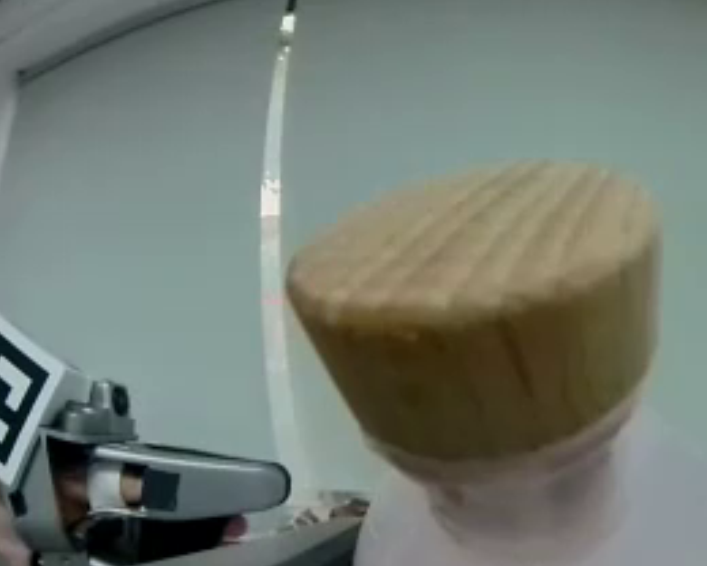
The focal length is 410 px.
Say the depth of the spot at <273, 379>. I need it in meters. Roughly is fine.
1.46 m
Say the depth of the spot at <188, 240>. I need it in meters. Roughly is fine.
1.60 m
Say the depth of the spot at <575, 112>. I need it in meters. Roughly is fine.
1.18 m
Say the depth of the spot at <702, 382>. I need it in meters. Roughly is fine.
0.90 m
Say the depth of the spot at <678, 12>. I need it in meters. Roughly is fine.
1.09 m
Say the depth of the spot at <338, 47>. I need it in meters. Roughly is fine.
1.51 m
